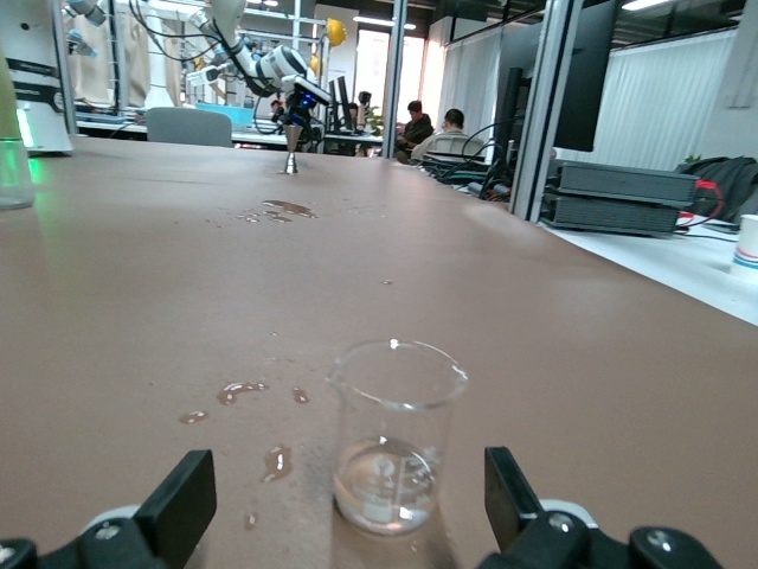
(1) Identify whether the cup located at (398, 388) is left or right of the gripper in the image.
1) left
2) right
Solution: 2
